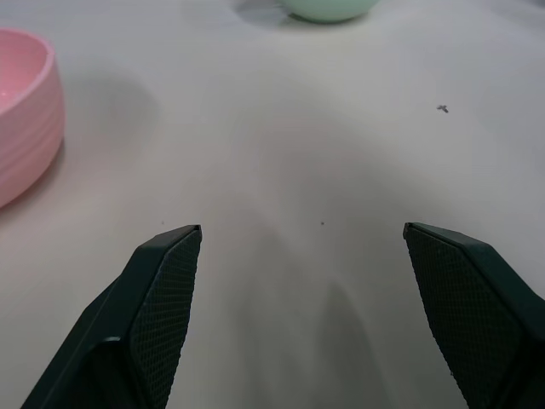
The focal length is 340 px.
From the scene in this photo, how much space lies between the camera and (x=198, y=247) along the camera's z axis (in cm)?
10.1

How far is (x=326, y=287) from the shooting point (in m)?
0.135

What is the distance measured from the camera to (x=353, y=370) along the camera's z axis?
11.3cm

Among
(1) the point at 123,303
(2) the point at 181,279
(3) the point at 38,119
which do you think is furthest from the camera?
(3) the point at 38,119

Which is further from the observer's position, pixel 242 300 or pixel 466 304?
pixel 242 300

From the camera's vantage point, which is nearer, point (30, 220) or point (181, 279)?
point (181, 279)

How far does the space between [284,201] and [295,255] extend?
33 millimetres

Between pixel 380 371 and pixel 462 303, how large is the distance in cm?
5.0

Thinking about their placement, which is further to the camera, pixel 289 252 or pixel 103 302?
pixel 289 252

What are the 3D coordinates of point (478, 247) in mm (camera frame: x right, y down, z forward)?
(46, 9, 74)

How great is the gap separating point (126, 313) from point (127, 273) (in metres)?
0.010

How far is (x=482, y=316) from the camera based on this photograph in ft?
0.219

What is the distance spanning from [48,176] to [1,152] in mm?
37

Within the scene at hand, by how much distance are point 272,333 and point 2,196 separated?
0.148 meters

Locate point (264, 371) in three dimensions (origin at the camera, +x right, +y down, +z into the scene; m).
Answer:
(-0.003, 0.056, 0.114)

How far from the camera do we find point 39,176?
187mm

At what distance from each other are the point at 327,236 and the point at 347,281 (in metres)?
0.024

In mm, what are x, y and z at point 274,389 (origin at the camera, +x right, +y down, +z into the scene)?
(1, 61, 110)

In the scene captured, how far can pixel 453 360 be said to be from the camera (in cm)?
7.5

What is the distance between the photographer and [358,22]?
0.330 m

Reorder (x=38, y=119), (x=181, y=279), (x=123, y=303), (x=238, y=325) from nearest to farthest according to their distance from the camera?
(x=123, y=303), (x=181, y=279), (x=238, y=325), (x=38, y=119)

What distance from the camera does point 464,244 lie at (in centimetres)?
7.6

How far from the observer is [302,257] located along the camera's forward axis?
0.145 m
